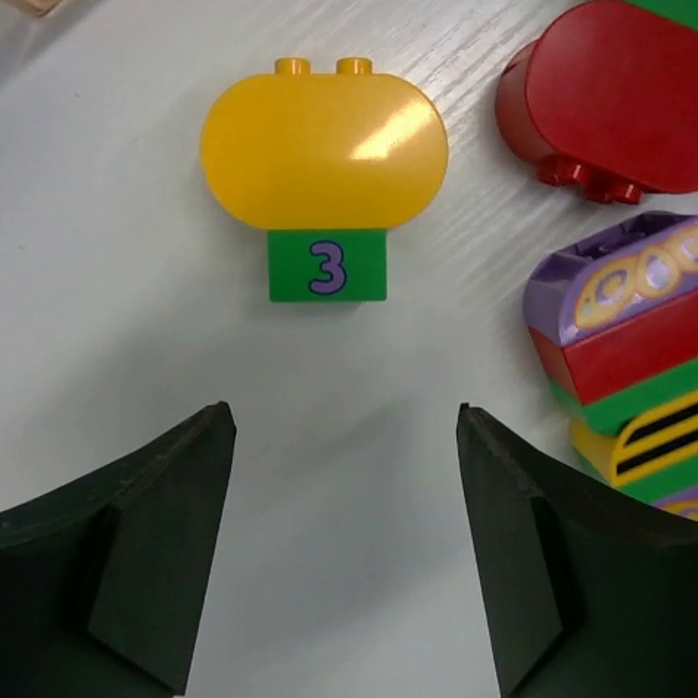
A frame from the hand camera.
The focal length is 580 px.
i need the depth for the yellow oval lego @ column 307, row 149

6 inches

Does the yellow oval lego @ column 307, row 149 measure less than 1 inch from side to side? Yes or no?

No

